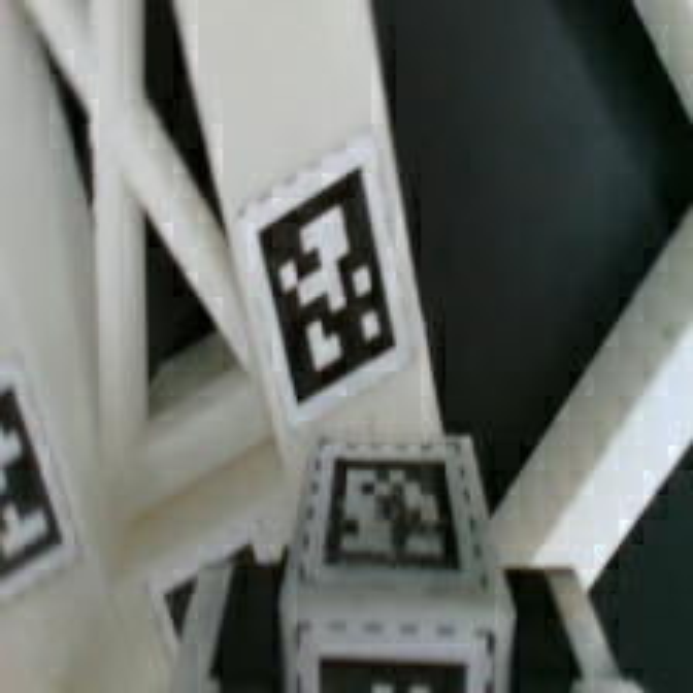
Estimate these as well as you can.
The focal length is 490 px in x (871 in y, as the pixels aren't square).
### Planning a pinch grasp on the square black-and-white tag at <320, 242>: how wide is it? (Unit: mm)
Around 24 mm.

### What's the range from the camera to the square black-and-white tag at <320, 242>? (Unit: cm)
Around 8.6 cm.

